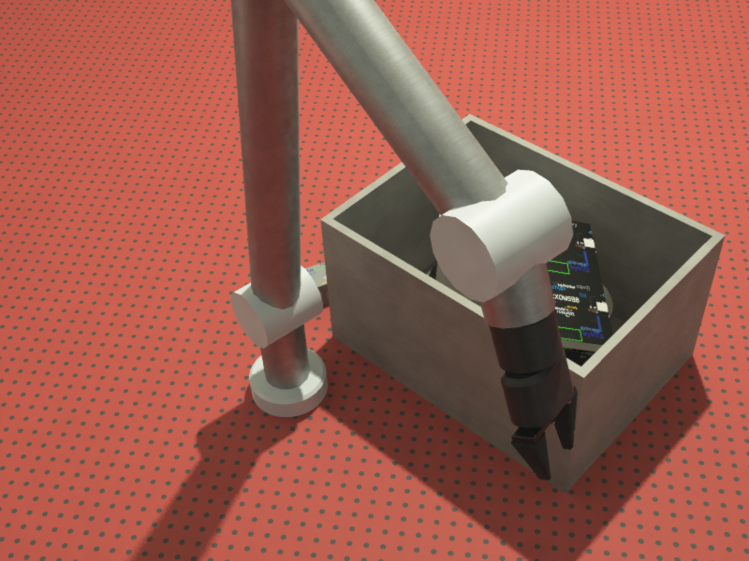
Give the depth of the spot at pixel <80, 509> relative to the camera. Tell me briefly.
I'd estimate 125 cm.
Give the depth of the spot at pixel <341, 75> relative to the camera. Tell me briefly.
I'd estimate 83 cm.
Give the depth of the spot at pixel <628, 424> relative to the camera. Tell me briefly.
I'd estimate 130 cm.
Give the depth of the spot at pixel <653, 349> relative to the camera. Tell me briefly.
I'd estimate 123 cm.
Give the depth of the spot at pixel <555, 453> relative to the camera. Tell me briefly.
I'd estimate 120 cm.
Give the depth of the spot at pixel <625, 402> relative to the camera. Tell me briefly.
I'd estimate 125 cm.
